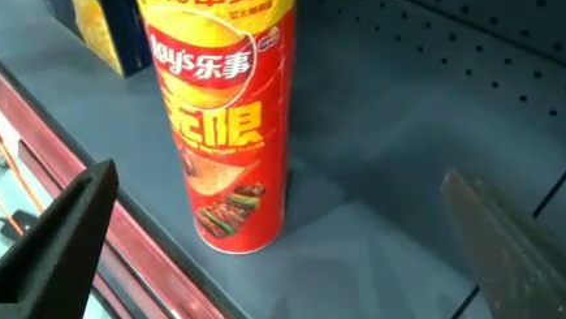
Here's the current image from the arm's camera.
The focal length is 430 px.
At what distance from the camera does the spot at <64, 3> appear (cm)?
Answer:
Roughly 41.5 cm.
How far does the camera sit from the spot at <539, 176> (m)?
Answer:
Roughly 0.353 m.
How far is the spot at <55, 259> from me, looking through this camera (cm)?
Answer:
Roughly 7.9 cm.
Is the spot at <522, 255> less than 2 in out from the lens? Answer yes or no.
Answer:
No.
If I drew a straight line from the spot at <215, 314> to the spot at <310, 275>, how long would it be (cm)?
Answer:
Roughly 6.9 cm.
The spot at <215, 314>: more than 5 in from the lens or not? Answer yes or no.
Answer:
Yes.
